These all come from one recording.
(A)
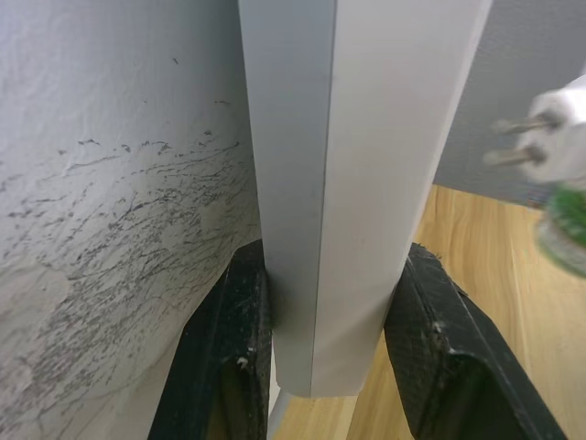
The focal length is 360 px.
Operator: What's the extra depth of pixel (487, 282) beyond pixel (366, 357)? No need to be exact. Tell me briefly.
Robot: Pixel (487, 282) sits 335 millimetres further back.
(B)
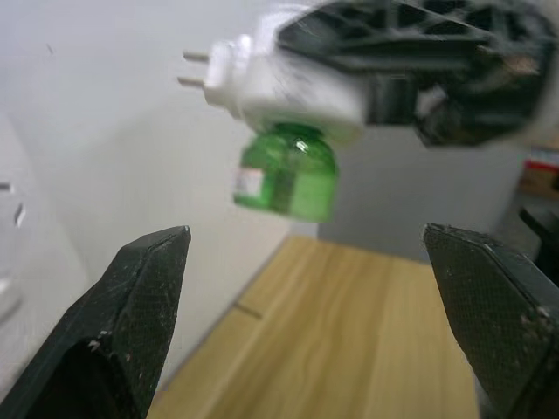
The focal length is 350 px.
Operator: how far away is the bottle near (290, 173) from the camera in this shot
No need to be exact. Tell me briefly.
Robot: I'd say 118 millimetres.
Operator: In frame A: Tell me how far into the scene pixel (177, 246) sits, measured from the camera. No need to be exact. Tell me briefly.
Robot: Estimated at 91 millimetres.
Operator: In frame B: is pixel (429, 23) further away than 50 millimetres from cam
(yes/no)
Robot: Yes
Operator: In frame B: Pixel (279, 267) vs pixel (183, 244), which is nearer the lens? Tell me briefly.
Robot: It's pixel (183, 244).
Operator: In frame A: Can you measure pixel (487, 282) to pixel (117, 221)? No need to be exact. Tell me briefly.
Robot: 452 millimetres
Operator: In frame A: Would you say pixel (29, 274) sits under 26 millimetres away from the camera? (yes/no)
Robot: No
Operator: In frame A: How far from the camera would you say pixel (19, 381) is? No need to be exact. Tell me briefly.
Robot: About 66 millimetres.
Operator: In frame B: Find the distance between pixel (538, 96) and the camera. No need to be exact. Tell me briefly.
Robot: 114 millimetres, roughly.
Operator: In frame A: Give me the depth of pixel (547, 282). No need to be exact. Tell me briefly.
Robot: Close to 426 millimetres.
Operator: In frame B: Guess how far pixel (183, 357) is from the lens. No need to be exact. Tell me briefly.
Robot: Roughly 393 millimetres.
